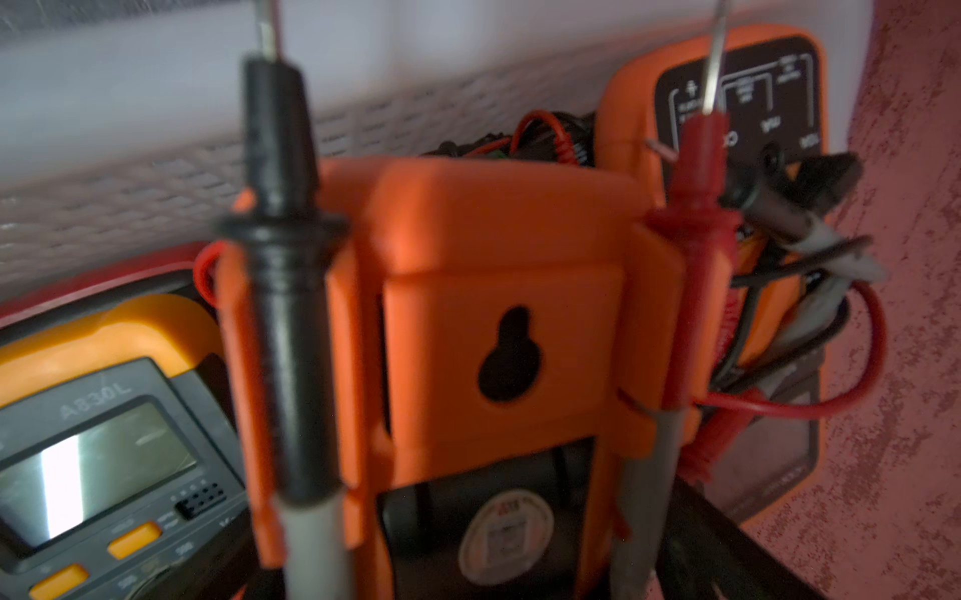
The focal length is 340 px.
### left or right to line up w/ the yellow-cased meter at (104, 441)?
left

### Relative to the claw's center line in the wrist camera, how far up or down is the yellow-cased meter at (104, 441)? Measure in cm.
1.8 cm up

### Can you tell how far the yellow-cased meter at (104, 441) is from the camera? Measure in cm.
8.6 cm

